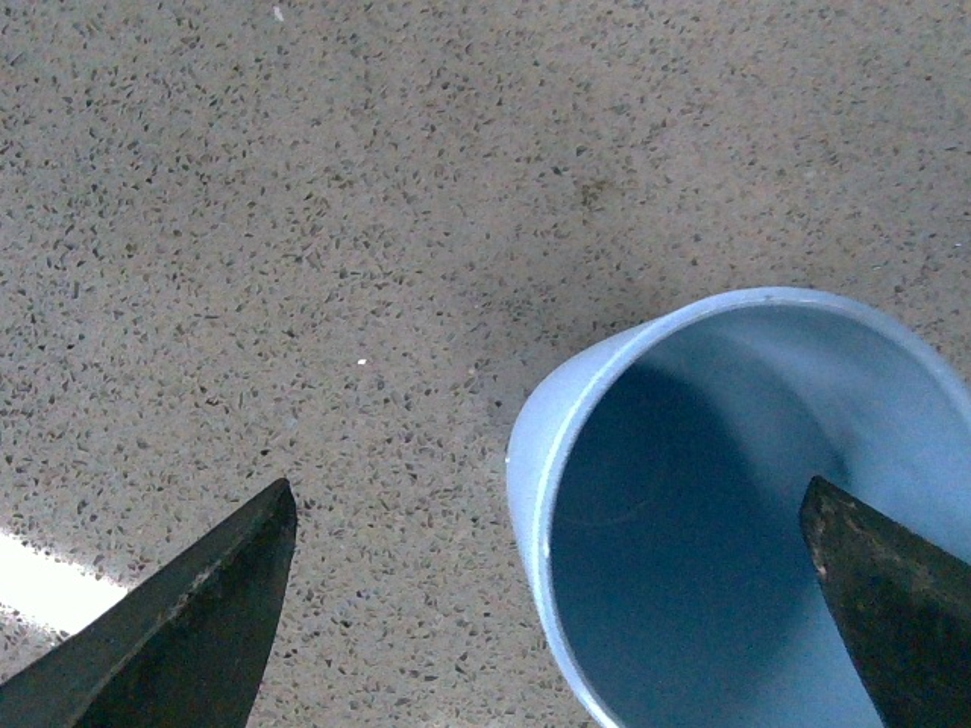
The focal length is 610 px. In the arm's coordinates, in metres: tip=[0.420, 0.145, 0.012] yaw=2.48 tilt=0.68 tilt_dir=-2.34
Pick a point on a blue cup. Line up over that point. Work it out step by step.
Blue cup: pixel (665, 454)
Spot straight below the gripper: (537, 500)
Gap right in the picture ≈ 0.059 m
Gap up in the picture ≈ 0.010 m
Picture right, in the arm's axes = (cos(yaw), sin(yaw)) = (cos(2.48), sin(2.48)) = (-0.789, 0.614)
Picture up, in the arm's axes = (-sin(yaw), cos(yaw)) = (-0.614, -0.789)
Move = gap right * picture right + gap up * picture up = 0.059 * (-0.789, 0.614) + 0.010 * (-0.614, -0.789) = (-0.053, 0.028) m
New position = tip + move = (0.420, 0.145) + (-0.053, 0.028) = (0.367, 0.173) m
Length of the move = sqrt((-0.053)^2 + 0.028^2) = 0.060 m
Lined up before moving (within 0.02 m)? 0.060 >= 0.02, so no
